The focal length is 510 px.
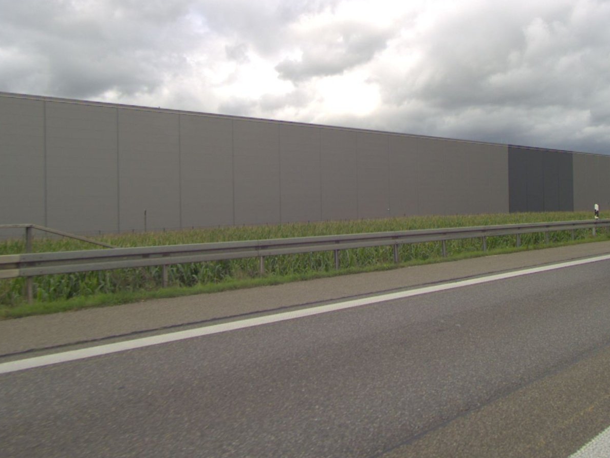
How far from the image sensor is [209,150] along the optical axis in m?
64.3

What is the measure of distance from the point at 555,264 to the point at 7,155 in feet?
176

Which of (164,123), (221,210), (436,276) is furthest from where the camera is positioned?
(221,210)

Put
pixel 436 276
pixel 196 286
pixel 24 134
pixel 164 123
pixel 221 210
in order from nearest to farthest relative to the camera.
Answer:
pixel 436 276, pixel 196 286, pixel 24 134, pixel 164 123, pixel 221 210

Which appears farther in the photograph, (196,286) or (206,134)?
(206,134)

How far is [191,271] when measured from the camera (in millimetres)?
16415

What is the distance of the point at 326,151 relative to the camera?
2985 inches

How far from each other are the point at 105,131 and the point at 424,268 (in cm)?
5311

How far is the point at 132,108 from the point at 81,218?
13178 mm

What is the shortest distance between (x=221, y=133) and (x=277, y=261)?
49.0m

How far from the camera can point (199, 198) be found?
209ft

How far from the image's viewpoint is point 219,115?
6480 cm

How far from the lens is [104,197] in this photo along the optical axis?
56.9 meters

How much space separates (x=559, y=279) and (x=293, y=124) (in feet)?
213

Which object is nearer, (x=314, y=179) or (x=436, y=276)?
(x=436, y=276)

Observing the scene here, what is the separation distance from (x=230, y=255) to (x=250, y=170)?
195ft

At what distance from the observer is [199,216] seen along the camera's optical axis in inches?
2516

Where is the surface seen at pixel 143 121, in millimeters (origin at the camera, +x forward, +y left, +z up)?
(59128, 18734, 12001)

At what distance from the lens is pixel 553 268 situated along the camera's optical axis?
34.9 feet

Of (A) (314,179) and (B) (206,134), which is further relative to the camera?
(A) (314,179)

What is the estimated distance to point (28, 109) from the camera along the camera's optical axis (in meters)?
52.0

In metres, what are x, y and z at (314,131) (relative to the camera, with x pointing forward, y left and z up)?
(74.41, -1.42, 13.85)

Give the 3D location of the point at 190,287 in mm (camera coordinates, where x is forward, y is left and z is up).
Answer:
(15781, 3489, -1685)
